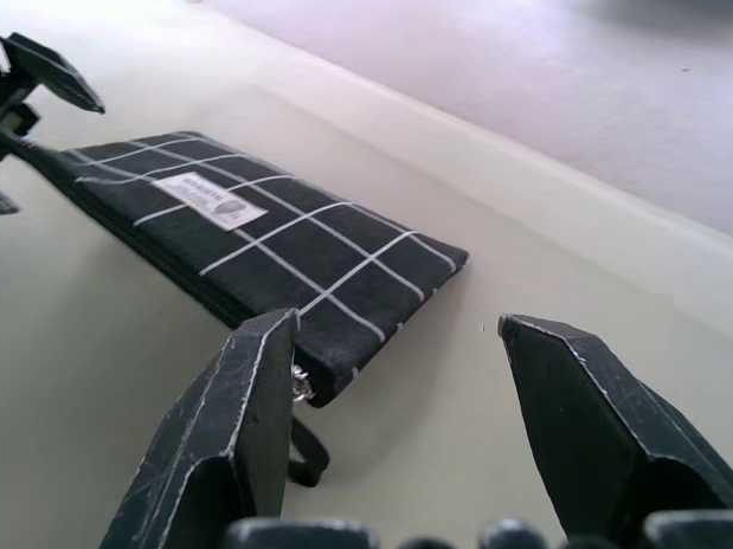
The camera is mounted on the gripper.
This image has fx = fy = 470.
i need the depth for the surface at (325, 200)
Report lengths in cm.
23.6 cm or so.
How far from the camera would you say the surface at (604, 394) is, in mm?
The surface at (604, 394) sits about 65 mm away.
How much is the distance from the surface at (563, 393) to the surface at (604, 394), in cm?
approx 1.0 cm
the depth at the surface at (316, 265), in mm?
190 mm or so.
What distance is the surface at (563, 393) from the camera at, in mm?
Its depth is about 75 mm.
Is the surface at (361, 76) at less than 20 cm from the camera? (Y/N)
N
